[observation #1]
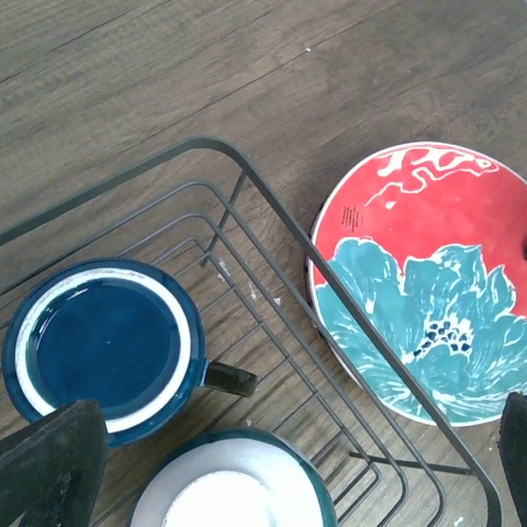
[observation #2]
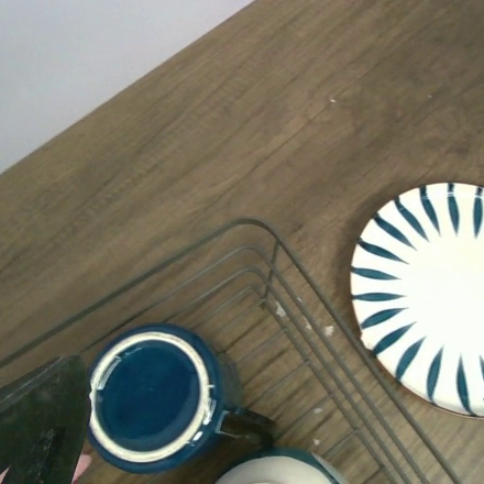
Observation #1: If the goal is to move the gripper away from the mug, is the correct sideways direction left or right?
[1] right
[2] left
1
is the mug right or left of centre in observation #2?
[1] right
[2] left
2
